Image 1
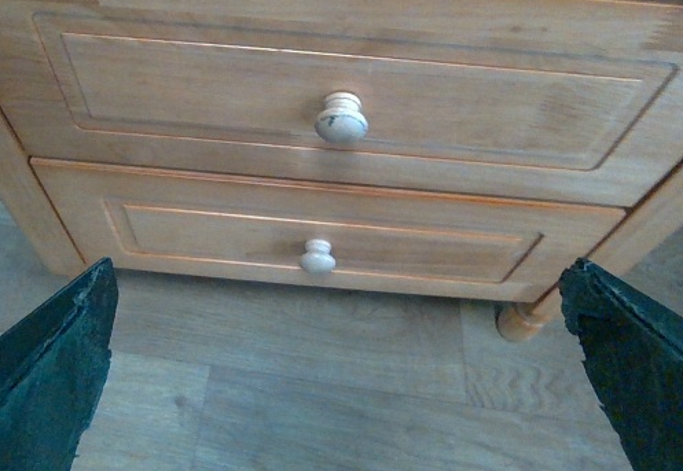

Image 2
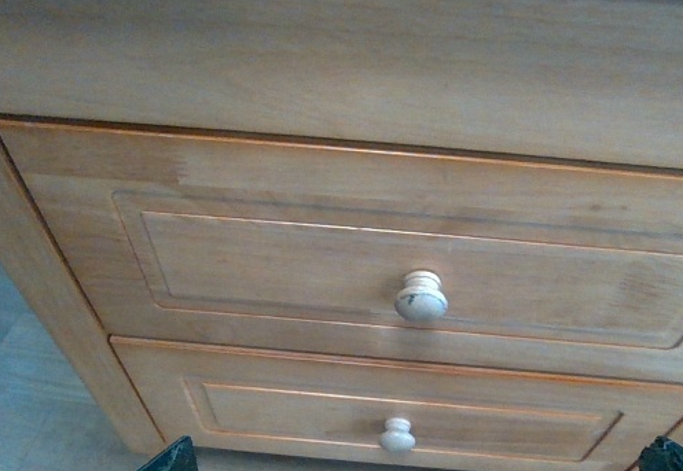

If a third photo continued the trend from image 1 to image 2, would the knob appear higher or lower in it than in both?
lower

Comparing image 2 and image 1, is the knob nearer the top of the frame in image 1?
yes

